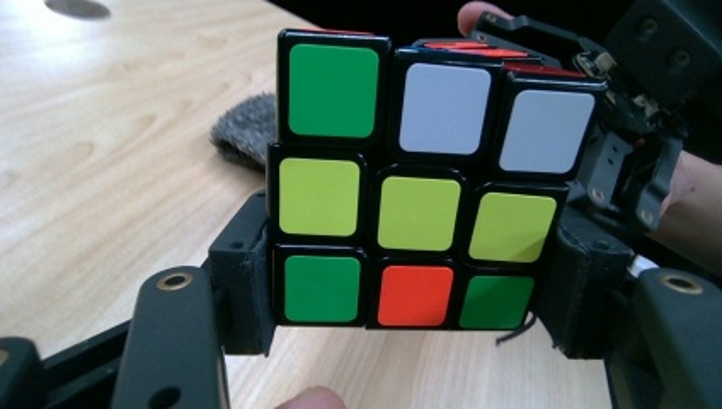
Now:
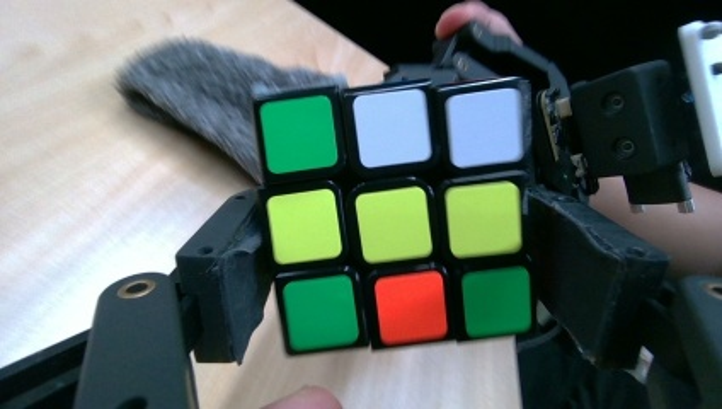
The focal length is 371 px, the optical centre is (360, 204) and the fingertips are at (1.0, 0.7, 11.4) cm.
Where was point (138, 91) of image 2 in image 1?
[227, 140]
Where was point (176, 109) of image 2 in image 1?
[257, 154]
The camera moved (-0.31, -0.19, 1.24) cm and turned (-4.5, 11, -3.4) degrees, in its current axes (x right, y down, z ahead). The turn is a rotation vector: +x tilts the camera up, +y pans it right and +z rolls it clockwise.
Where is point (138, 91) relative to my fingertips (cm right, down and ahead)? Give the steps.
Same point in image 1: (227, 140)
Lens distortion: small
Corrected for the turn = (227, 140) rotated by (4.5, -11, 3.4) degrees = (142, 91)
Parallax in x = 142 − 138 = 4 px, too small to triangulate
Depth by eye ≈ 21.2 cm
Right of the camera = (x − centre x) × depth ÷ focal length = (138 − 360) × 21.2 ÷ 371 = -12.7 cm
Down from the camera = (y − centre y) × depth ÷ focal length = (91 − 204) × 21.2 ÷ 371 = -6.5 cm
From the fingertips = (right, down, depth) − fingertips = (-12.7, -6.5, 21.2) − (1.0, 0.7, 11.4) = (-13.7, -7.2, 9.8) cm
If I closed now, would that point be between the fingertips? no
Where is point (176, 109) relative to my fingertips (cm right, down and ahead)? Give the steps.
Same point in image 1: (257, 154)
Lens distortion: small
Corrected for the turn = (257, 154) rotated by (4.5, -11, 3.4) degrees = (177, 110)
Parallax in x = 177 − 176 = 1 px, too small to triangulate
Depth by eye ≈ 20.8 cm
Right of the camera = (x − centre x) × depth ÷ focal length = (176 − 360) × 20.8 ÷ 371 = -10.3 cm
Down from the camera = (y − centre y) × depth ÷ focal length = (109 − 204) × 20.8 ÷ 371 = -5.3 cm
From the fingertips = (right, down, depth) − fingertips = (-10.3, -5.3, 20.8) − (1.0, 0.7, 11.4) = (-11.3, -6.0, 9.4) cm
If I closed now, would that point be between the fingertips? no
